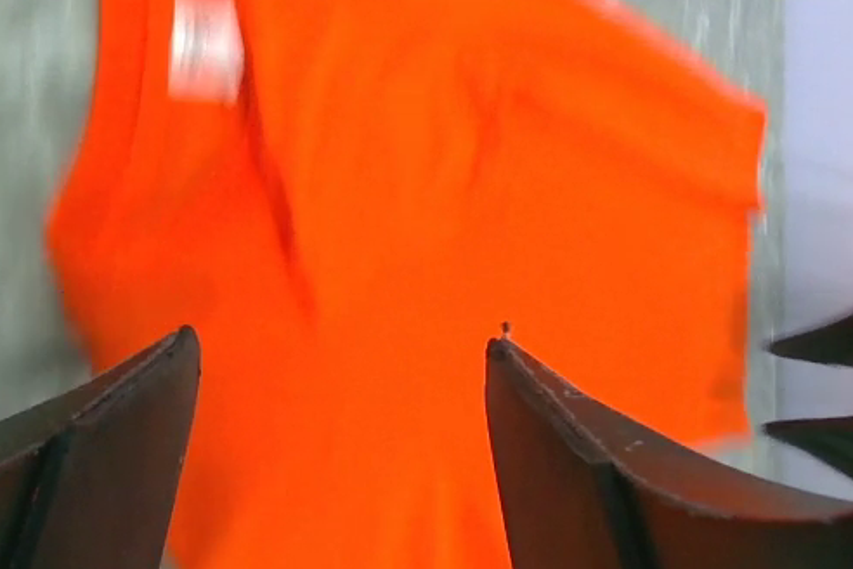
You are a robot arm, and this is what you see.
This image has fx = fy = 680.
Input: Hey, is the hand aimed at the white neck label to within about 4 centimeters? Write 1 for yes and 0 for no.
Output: 0
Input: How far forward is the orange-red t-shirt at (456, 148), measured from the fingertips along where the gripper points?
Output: Approx. 20.0 centimeters.
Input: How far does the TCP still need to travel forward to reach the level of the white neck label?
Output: Approx. 15.1 centimeters.
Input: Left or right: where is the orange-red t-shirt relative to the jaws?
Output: Right.
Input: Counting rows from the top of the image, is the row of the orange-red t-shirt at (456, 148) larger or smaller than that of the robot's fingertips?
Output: Smaller.
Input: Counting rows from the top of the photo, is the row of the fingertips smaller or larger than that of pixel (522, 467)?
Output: Smaller.
